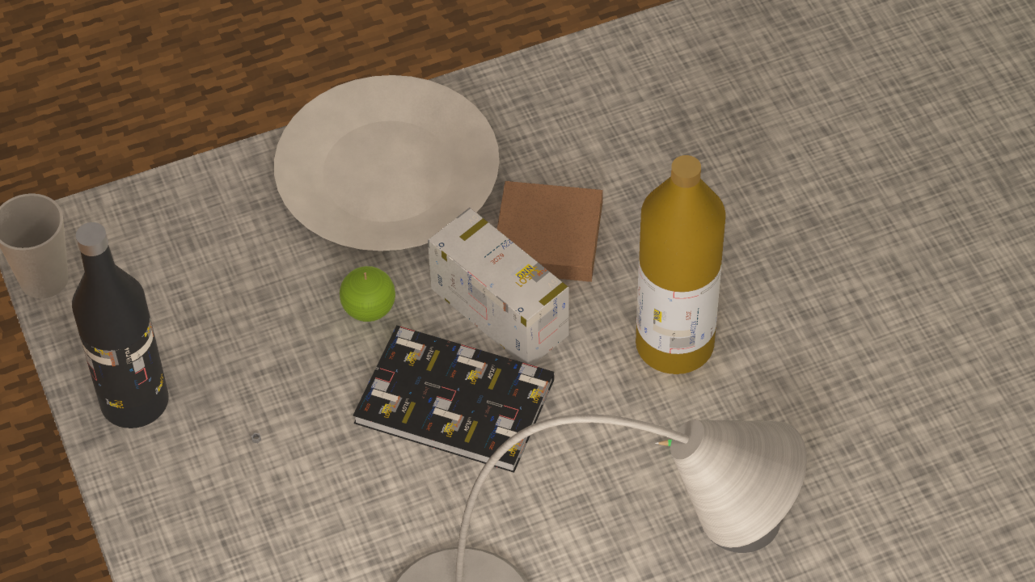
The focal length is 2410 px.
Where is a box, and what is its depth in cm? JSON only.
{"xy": [554, 225], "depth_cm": 275.3}
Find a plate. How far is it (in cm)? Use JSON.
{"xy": [385, 162], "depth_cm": 284.3}
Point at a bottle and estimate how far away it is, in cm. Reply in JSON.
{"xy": [679, 271], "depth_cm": 250.9}
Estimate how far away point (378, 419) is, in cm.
261.6
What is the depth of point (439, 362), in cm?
265.9
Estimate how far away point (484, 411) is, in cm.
262.1
